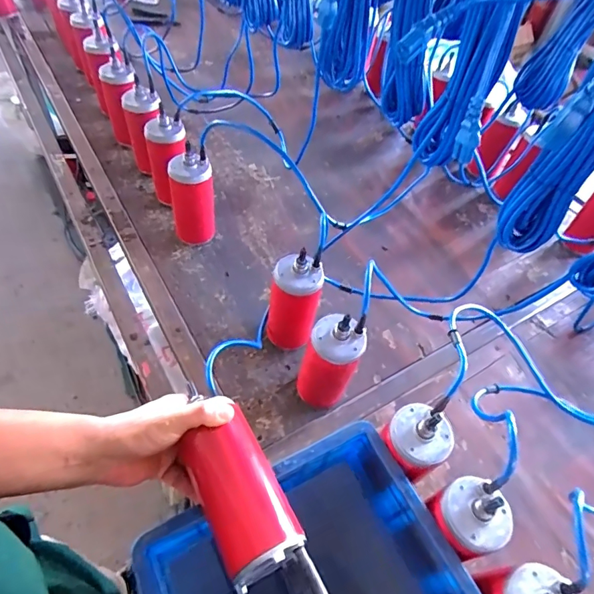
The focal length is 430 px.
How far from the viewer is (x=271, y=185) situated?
987 mm

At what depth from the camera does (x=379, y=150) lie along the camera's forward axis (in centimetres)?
113.1

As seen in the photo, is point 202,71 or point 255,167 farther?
point 202,71

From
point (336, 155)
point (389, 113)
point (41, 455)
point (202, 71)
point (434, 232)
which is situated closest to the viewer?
point (41, 455)

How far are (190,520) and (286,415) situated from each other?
0.254m

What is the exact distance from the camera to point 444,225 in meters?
0.991

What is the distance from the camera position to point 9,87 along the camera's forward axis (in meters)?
1.760

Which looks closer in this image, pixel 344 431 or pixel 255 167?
pixel 344 431

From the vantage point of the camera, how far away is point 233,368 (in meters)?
0.717

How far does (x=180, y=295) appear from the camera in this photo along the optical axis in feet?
2.625

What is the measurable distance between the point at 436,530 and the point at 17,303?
5.677 feet

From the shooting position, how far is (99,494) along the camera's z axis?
1.265 meters

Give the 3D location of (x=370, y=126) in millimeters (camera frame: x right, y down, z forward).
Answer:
(199, -463, 1169)

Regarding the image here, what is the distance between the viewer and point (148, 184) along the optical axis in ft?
3.137

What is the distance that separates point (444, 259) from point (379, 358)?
29.7 centimetres

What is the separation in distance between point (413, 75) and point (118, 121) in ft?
2.244

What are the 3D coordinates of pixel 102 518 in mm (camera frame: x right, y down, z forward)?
(-567, 647, 1258)

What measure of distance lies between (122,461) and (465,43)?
56.6cm

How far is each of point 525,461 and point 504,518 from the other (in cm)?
25.4

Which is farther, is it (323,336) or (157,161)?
(157,161)

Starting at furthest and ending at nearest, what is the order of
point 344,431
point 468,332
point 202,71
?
point 202,71 → point 468,332 → point 344,431

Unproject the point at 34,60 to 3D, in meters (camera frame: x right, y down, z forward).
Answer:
(-0.685, -0.617, 1.126)

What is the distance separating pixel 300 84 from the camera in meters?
1.218
